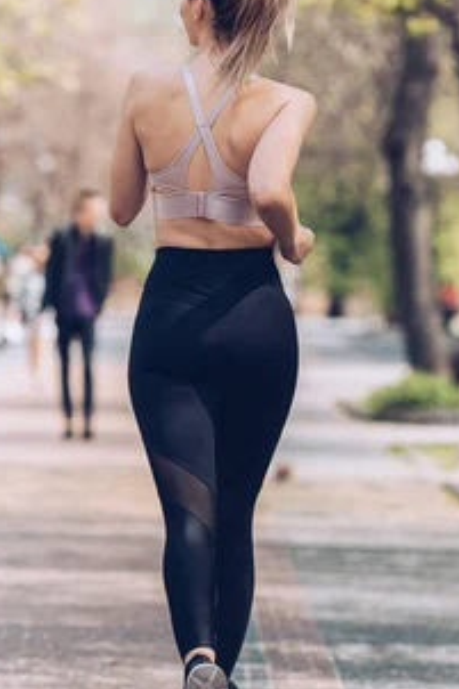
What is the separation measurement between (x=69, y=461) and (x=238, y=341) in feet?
43.0

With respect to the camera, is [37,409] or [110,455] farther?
[37,409]

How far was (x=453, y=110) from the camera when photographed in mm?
61261

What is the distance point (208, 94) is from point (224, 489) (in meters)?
0.95

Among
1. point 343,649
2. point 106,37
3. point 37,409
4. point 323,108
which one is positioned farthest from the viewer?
point 106,37

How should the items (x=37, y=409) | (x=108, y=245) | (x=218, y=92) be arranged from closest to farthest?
(x=218, y=92) → (x=108, y=245) → (x=37, y=409)

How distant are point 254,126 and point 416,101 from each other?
69.2 feet

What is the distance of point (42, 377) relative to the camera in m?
34.8

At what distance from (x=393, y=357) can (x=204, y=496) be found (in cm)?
4265

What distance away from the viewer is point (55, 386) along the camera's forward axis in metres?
33.6

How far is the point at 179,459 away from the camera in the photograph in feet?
23.0

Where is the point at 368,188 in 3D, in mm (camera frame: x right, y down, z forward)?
(2819, -3166, 60160)

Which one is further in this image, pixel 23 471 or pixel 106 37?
pixel 106 37

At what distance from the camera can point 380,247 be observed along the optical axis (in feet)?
231

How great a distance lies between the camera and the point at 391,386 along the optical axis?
1094 inches

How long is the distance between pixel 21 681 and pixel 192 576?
6.40 feet

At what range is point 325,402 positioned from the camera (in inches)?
1245

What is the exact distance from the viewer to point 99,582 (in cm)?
1195

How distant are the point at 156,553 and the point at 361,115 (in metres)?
40.9

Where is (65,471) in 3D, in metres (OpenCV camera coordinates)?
(-1.05, 0.81, 19.08)

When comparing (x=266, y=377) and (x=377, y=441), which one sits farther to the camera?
(x=377, y=441)

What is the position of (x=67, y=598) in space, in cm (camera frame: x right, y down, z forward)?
(-62, 97, 1131)

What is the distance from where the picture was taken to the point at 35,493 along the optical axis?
55.4ft
